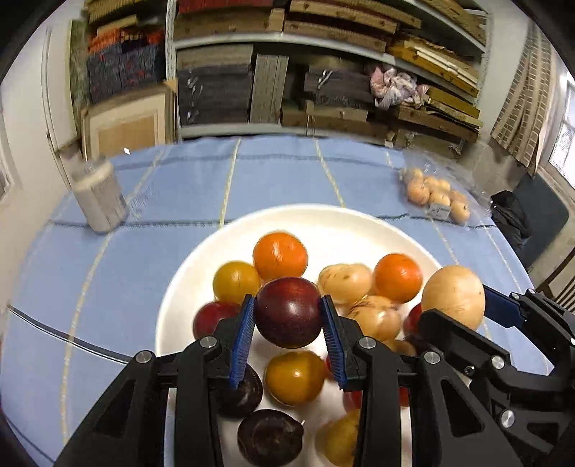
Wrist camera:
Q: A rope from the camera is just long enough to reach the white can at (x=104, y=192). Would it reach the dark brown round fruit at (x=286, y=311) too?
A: yes
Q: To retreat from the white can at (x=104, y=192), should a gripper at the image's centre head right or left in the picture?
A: right
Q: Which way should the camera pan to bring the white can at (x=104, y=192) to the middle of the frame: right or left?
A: left
